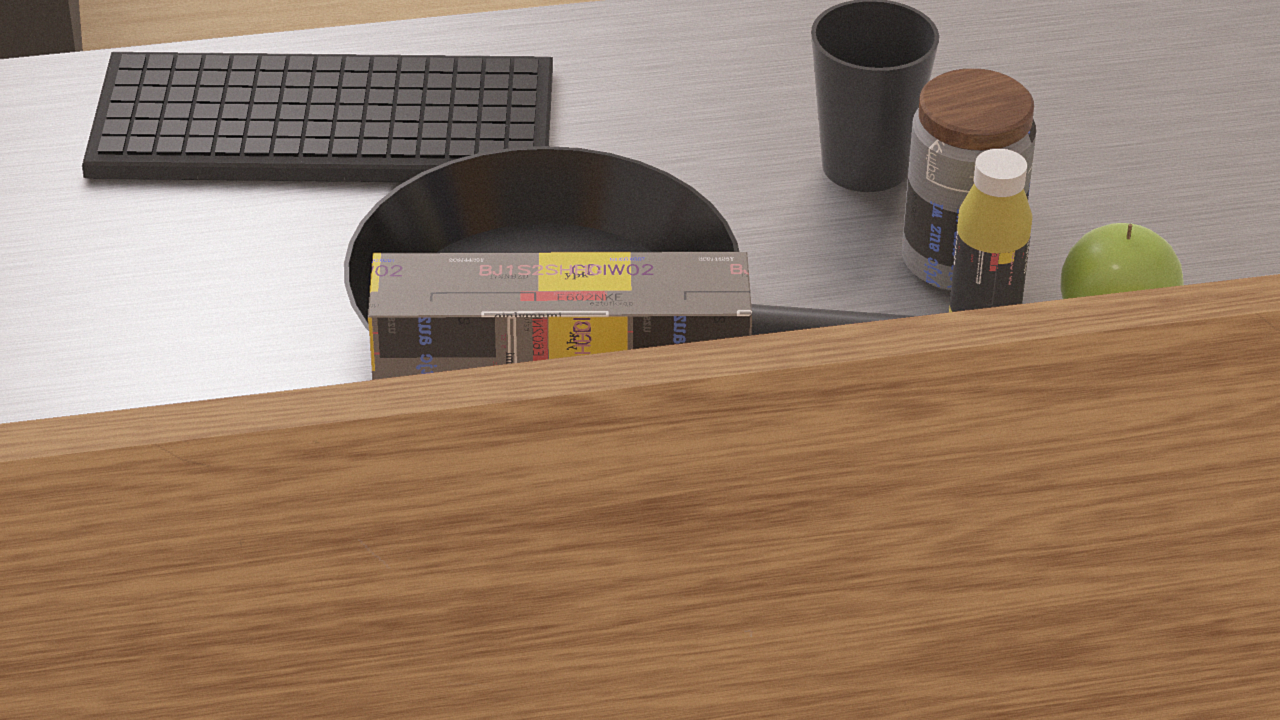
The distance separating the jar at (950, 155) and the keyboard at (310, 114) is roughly 0.4 meters.
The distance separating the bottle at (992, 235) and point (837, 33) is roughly 0.2 meters.
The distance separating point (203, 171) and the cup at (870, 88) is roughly 0.4 meters.
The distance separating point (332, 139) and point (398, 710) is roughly 0.9 meters.
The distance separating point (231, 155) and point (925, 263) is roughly 0.5 meters.
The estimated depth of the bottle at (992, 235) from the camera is 1.7 meters.
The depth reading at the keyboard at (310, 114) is 1.9 meters.
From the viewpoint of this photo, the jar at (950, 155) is 1.7 meters away.
